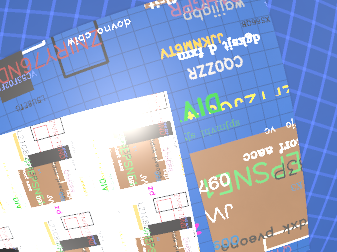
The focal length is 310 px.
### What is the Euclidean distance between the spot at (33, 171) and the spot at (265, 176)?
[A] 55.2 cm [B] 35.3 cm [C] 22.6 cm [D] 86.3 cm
C

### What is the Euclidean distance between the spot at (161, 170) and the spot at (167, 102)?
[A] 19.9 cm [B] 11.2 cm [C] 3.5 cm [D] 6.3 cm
D

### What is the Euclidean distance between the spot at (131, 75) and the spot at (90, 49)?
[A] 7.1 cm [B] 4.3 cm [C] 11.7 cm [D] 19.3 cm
B

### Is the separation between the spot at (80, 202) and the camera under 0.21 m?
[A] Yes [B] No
B

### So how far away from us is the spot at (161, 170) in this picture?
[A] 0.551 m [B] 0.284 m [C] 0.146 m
B

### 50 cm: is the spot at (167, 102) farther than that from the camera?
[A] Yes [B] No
B

